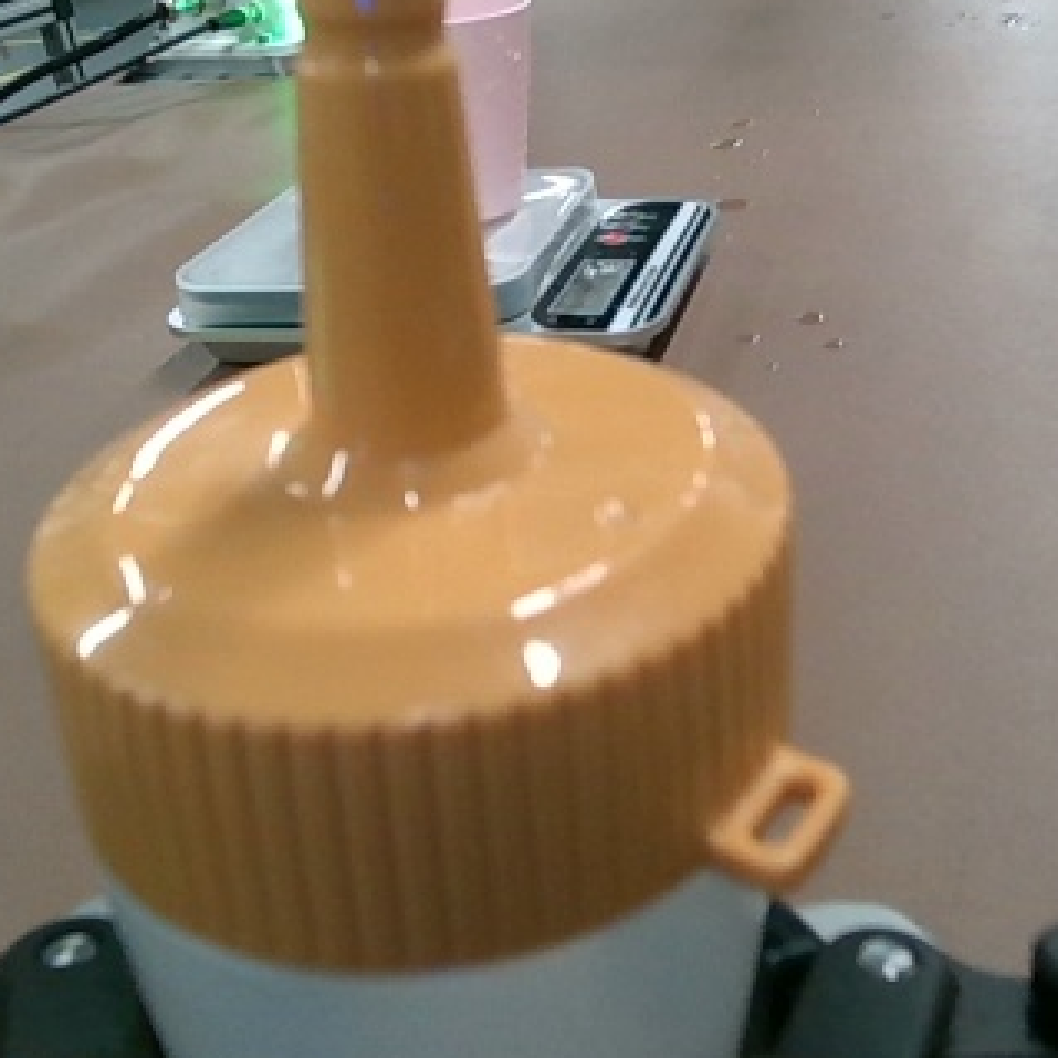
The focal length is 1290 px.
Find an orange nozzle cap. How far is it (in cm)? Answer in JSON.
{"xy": [412, 698], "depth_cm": 7.1}
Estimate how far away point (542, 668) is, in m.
0.073
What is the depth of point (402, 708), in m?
0.071
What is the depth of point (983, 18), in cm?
94.3
